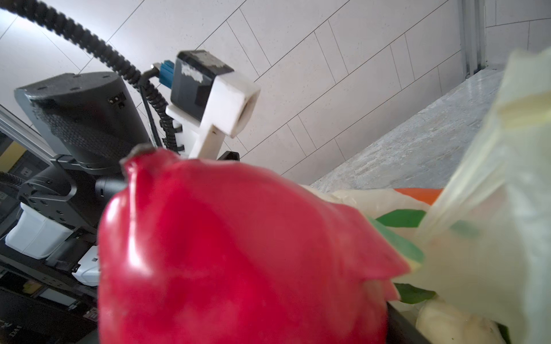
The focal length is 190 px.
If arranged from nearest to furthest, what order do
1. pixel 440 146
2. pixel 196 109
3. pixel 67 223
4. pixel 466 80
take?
1. pixel 196 109
2. pixel 67 223
3. pixel 440 146
4. pixel 466 80

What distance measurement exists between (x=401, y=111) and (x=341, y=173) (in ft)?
0.843

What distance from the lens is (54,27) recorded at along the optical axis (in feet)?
0.320

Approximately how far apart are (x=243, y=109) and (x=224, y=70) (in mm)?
25

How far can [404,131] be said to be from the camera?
489 mm

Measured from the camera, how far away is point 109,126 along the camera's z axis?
0.465ft

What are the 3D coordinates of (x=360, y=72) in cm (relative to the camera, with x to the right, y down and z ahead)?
(24.6, -26.8, 51.3)

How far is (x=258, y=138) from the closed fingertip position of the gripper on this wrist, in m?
0.512

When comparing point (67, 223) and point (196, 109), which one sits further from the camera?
point (67, 223)

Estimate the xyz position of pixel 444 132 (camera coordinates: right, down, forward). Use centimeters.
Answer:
(38.1, -9.6, 41.7)

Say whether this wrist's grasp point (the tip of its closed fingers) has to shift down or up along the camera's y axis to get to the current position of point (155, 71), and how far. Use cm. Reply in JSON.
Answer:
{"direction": "up", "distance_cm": 11.5}

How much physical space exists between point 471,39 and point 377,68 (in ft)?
0.694

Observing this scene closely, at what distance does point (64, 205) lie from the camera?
6.74 inches

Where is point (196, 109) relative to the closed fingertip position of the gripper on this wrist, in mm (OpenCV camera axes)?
(-44, -90, 20)

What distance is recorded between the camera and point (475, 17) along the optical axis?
1.461 feet

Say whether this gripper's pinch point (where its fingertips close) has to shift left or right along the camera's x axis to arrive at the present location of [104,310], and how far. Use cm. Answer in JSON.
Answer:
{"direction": "left", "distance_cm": 4.8}

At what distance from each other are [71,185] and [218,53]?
42.7cm

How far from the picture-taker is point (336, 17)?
1.494 feet

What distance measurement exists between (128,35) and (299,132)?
47.2 cm

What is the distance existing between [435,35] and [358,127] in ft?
0.852

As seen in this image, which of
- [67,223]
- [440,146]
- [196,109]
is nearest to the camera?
[196,109]

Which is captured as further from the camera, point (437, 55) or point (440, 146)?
point (437, 55)

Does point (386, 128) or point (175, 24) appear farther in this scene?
point (386, 128)

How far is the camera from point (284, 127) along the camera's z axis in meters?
0.570

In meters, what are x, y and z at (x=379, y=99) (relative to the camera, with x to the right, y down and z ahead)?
(0.315, -0.214, 0.546)

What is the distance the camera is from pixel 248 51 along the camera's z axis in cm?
47.5

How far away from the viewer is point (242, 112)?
4.49 inches
